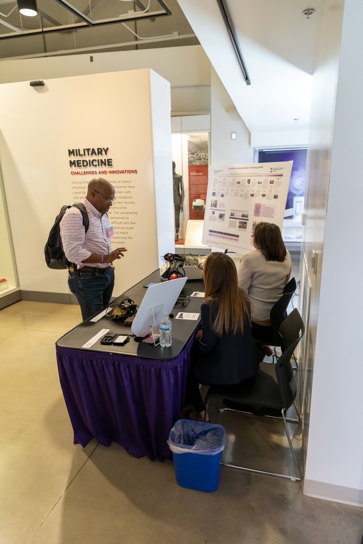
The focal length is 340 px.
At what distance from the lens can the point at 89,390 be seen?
2193 millimetres

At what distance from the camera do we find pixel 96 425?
7.54ft

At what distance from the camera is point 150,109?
4.03 metres

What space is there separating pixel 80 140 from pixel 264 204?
252cm

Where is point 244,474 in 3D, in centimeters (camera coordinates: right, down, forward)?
(38, 123, 207)

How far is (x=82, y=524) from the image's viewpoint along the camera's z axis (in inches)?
71.2

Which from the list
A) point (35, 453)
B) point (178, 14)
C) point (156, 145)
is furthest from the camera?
point (178, 14)

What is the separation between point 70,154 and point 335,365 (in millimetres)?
4096

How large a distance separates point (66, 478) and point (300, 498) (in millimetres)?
1394

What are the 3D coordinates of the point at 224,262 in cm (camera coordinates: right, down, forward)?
(26, -6, 208)

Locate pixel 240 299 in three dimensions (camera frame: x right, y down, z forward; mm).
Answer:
(365, 169, 2098)

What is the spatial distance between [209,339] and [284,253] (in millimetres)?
1209

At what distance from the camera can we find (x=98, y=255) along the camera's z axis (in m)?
2.97

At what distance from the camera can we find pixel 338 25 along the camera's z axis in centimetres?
150

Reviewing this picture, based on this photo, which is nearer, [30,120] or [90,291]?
[90,291]

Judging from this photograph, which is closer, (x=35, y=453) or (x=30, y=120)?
(x=35, y=453)

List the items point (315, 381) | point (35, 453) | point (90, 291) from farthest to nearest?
point (90, 291) → point (35, 453) → point (315, 381)

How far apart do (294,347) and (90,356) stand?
1192 mm

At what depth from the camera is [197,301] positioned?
2.82m

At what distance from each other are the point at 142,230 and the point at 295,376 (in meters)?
2.50

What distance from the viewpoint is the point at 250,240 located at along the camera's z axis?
3785 mm

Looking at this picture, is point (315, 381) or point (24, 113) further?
point (24, 113)

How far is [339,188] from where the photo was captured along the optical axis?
152cm
